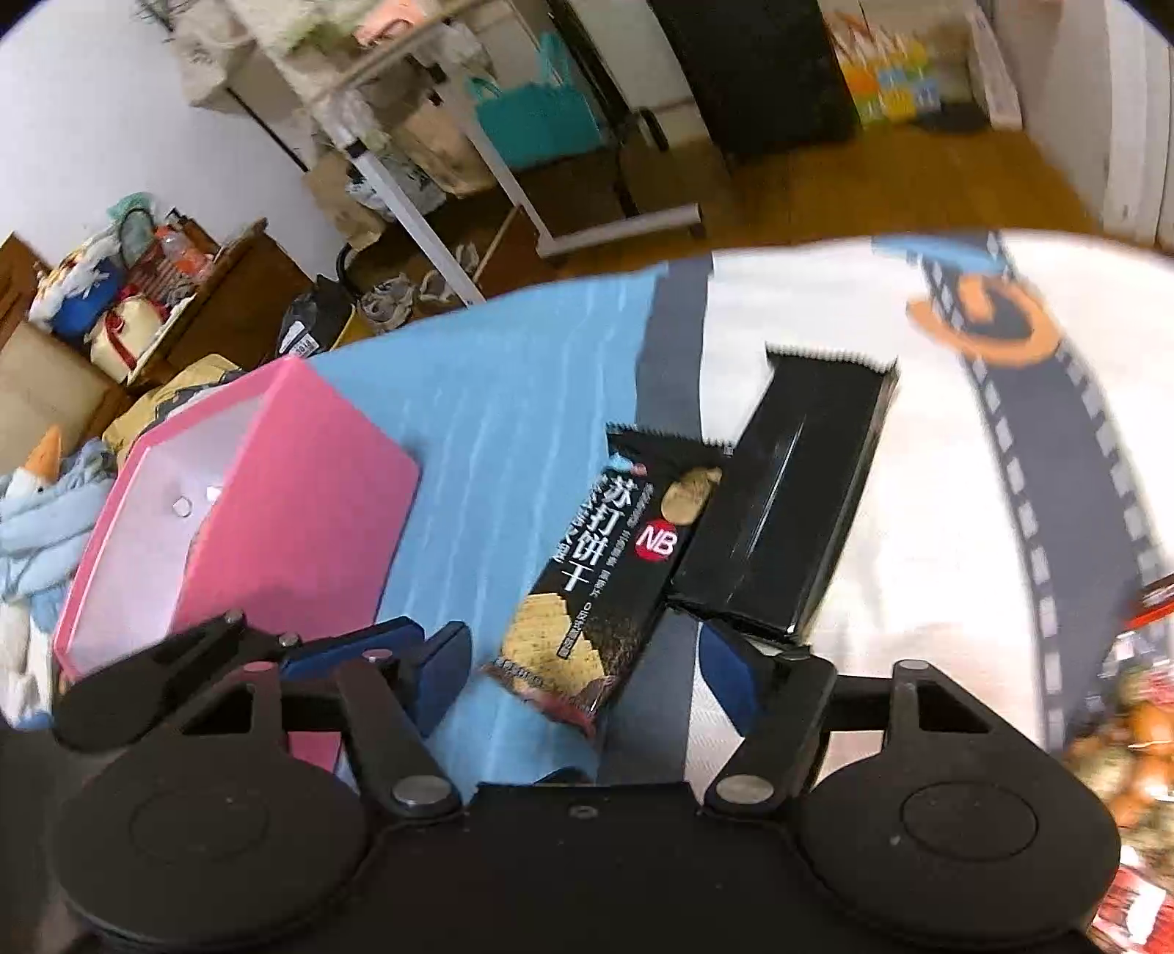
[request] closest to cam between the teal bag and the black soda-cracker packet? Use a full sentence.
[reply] From the camera's viewpoint, the closer of the teal bag and the black soda-cracker packet is the black soda-cracker packet.
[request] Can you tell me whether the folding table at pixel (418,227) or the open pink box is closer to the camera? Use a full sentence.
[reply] Measured from the camera, the closer of the folding table and the open pink box is the open pink box.
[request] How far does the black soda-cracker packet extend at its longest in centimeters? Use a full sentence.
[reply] The true length of the black soda-cracker packet, not its pixel size, is 12.2 centimeters.
